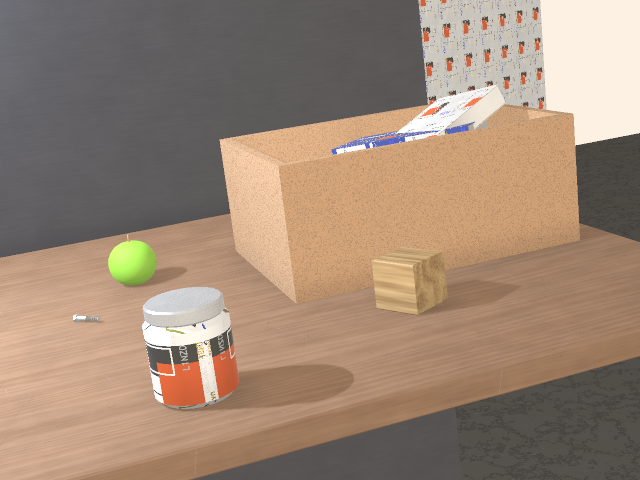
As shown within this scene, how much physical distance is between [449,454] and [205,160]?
2.622ft

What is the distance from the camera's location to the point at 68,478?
774 mm

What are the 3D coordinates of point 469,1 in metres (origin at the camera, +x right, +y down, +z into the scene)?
(0.860, -1.372, 5.418)

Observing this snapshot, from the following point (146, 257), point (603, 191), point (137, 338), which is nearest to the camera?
point (137, 338)

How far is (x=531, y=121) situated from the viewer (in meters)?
1.194

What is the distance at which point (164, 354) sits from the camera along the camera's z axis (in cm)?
86.3

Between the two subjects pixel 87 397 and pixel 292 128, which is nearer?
pixel 87 397

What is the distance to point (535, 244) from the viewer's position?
123.4cm

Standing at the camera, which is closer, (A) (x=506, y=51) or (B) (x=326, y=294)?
(B) (x=326, y=294)

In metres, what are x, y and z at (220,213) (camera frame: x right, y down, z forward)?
(-0.176, -0.047, 1.668)

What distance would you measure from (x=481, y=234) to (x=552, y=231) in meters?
0.105

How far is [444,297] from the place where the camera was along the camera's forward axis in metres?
1.083

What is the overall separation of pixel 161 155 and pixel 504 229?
0.660 meters

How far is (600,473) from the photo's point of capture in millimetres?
2356

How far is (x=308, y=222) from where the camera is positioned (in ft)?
3.684

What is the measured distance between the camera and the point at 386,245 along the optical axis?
1163 millimetres

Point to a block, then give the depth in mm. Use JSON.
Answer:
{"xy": [410, 280], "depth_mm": 1041}

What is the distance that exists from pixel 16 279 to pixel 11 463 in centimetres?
63.9
